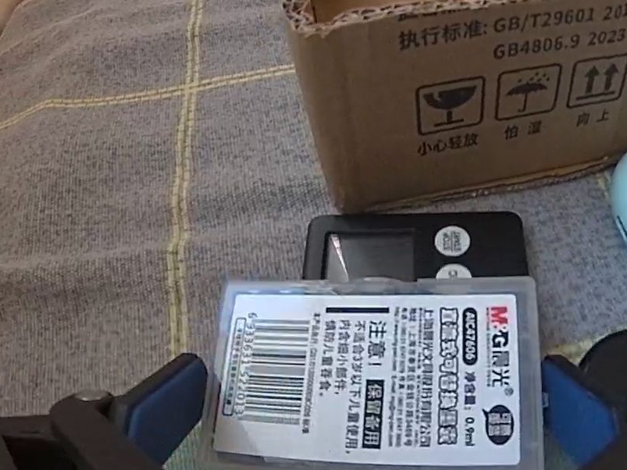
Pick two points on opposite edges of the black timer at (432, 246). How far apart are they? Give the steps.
Real size ~ 6.9 cm
Opposite edges: (305, 248), (525, 245)
Size in pixels = sqrt((525 - 305)**2 + (248 - 245)**2) = 220 px
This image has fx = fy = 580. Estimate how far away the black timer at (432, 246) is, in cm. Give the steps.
Depth = focal length * real size / size in pixels = 580 * 6.9 / 220 = 18.2 cm
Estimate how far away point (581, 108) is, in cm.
17.5
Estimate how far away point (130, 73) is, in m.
0.259
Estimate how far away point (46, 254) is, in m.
0.191
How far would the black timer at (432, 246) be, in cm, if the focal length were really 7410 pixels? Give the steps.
Depth = focal length * real size / size in pixels = 7410 * 6.9 / 220 = 232.4 cm
